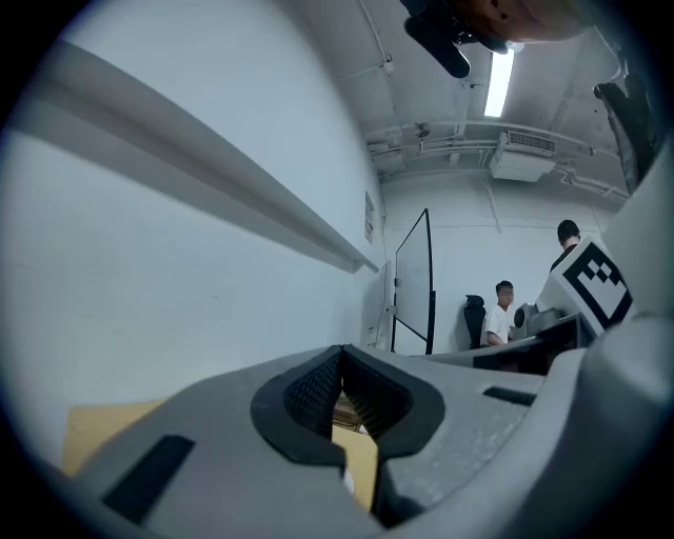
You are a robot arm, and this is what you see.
### Which is nearer to us in this shot, the point at column 400, row 172 or the point at column 284, row 297?
point at column 284, row 297

### What's nearer the camera in this picture, the point at column 284, row 304 or the point at column 423, row 272?
point at column 284, row 304

### The point at column 400, row 158 or the point at column 249, row 155: which one is farther away from the camera?
point at column 400, row 158

